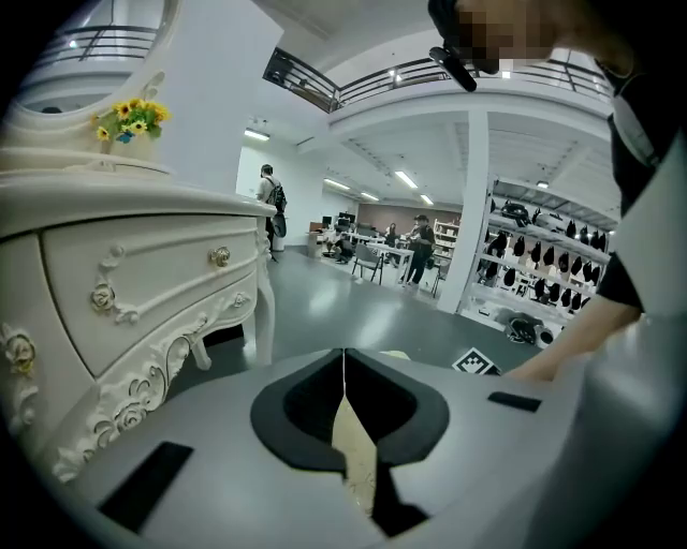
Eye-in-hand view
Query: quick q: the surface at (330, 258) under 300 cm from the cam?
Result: Nope.
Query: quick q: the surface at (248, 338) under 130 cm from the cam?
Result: Yep.
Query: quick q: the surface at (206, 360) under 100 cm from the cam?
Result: Yep.
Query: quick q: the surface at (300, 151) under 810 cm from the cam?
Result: Yep.
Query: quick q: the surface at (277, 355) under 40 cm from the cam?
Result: Nope.
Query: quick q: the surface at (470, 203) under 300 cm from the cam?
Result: Yep.
